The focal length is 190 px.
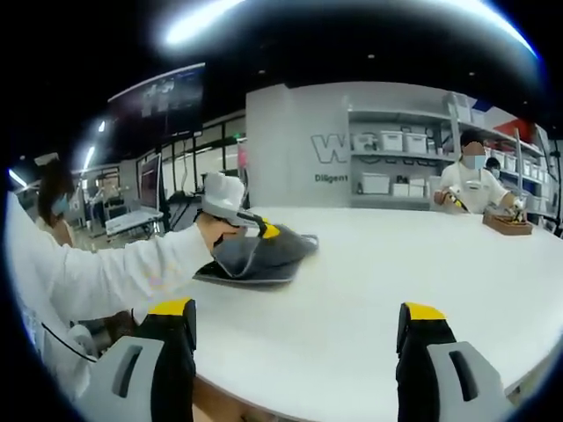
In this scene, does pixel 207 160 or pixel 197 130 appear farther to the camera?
pixel 207 160

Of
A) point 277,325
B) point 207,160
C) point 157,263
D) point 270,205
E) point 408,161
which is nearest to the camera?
point 157,263

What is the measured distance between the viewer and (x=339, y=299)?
0.326 metres

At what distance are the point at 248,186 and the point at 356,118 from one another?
2016mm

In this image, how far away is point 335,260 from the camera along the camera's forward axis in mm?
492

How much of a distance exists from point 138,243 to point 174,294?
17.4 cm

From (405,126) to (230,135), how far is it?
3329 millimetres

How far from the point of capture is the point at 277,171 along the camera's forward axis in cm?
291.9

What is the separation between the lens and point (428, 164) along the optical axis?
222.4 centimetres

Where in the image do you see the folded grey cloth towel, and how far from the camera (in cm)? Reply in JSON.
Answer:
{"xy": [256, 255], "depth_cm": 41.8}

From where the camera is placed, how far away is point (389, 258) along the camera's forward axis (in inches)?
18.56

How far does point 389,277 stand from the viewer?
37.5 cm

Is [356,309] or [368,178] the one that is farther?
[368,178]

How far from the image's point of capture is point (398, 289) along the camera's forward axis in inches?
12.79

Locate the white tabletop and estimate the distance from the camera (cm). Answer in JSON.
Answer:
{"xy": [369, 290], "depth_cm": 34.0}

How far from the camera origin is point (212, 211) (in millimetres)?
310

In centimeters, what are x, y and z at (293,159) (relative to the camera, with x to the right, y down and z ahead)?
(4.2, -95.5, 289.2)

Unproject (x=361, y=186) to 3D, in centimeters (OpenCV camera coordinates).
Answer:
(96.2, -43.4, 236.8)

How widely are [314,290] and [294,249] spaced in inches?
5.60
